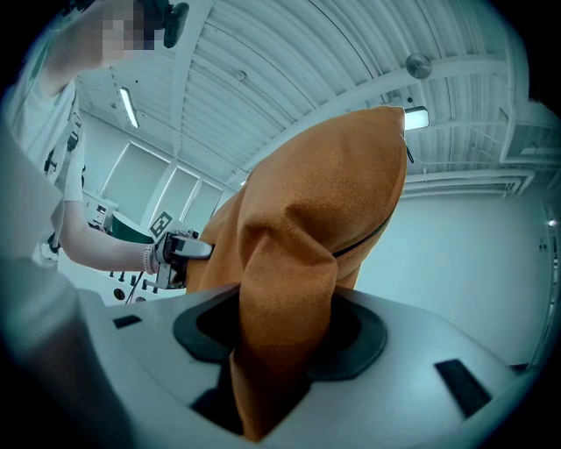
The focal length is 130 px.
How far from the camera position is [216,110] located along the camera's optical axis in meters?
1.609

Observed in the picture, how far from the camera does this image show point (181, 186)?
10.942ft

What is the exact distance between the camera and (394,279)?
4.442 ft

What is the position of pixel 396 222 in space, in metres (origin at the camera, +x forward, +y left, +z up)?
(1.620, -1.733, -0.051)

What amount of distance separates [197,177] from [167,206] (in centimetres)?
123.4

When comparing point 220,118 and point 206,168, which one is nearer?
point 220,118

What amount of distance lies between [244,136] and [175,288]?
8.135 ft

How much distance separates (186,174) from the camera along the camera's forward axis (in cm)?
340.2

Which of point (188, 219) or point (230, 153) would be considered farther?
point (188, 219)

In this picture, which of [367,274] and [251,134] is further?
[251,134]

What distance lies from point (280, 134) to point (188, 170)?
10.707ft

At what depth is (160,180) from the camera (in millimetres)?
2906

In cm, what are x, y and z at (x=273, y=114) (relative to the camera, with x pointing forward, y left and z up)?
(152.4, 9.7, 141.5)

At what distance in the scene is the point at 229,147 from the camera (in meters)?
2.471

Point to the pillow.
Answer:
(289, 307)

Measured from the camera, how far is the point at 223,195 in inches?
160.59

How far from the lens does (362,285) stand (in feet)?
5.374

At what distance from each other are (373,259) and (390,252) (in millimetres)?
262
